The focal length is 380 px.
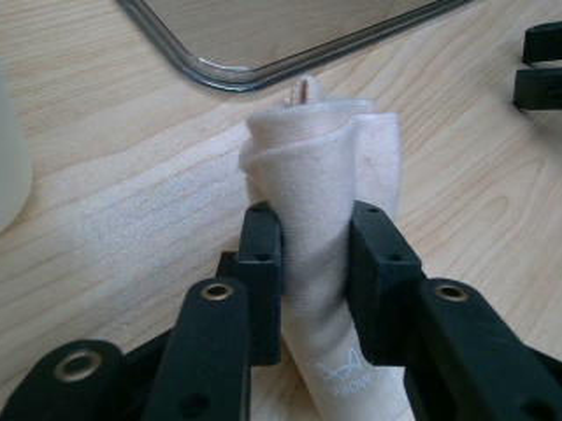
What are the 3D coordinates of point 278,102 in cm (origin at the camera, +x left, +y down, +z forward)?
(0.1, -5.0, 17.6)

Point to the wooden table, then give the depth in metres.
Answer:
(120, 218), 0.129 metres

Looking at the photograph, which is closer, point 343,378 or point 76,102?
point 343,378

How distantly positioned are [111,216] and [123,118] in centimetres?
4.2

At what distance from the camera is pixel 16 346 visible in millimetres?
103

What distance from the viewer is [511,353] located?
0.055m

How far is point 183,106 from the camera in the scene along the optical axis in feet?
0.518

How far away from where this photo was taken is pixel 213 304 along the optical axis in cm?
6.6

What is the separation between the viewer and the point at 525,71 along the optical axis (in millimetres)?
225

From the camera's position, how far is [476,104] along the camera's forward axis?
226mm

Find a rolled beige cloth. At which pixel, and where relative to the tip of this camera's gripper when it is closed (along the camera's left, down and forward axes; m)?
(327, 176), offset (-0.003, -0.015, -0.027)

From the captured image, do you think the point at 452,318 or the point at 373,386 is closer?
the point at 452,318

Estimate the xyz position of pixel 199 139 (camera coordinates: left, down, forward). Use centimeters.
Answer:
(3.3, -2.9, 15.3)

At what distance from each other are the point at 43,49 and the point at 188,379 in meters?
0.155

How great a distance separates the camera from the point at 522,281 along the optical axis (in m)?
0.173

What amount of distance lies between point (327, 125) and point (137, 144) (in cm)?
8.6

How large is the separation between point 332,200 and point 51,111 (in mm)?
114

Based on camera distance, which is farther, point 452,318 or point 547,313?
point 547,313

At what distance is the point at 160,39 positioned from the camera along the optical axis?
16.9 cm

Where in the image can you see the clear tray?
(253, 74)
